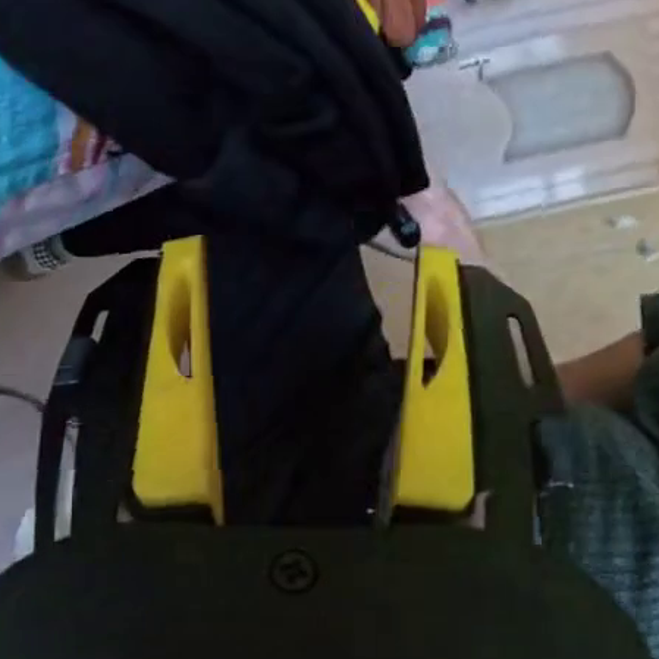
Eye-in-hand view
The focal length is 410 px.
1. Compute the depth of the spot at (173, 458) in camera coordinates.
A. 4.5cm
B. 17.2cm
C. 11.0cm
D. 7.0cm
D. 7.0cm
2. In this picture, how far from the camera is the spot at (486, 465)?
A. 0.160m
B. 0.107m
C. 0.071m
C. 0.071m
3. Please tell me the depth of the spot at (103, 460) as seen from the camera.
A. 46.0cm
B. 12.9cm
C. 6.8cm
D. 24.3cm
C. 6.8cm
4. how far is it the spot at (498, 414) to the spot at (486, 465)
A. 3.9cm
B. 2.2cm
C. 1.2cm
C. 1.2cm
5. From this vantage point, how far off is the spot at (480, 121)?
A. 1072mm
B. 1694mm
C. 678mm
B. 1694mm
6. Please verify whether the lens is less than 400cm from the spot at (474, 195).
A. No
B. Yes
B. Yes
